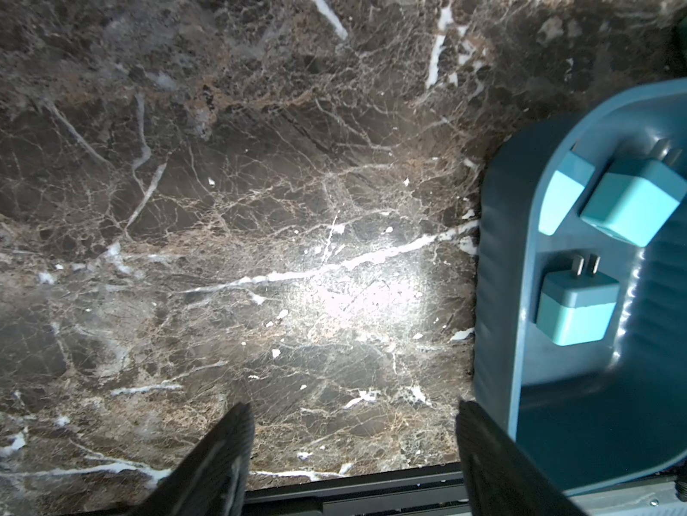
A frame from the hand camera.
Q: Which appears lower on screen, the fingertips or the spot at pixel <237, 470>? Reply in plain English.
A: The spot at pixel <237, 470> is lower in the picture.
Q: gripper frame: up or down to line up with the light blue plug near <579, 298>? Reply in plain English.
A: To aim directly at the light blue plug near <579, 298>, the end effector must shift, in its own frame, down.
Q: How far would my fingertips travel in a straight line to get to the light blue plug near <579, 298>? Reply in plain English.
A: The gap between the jaw tips and the light blue plug near <579, 298> is about 18.5 centimetres.
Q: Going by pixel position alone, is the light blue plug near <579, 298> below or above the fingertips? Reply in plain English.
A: The light blue plug near <579, 298> appears above the fingertips in the image.
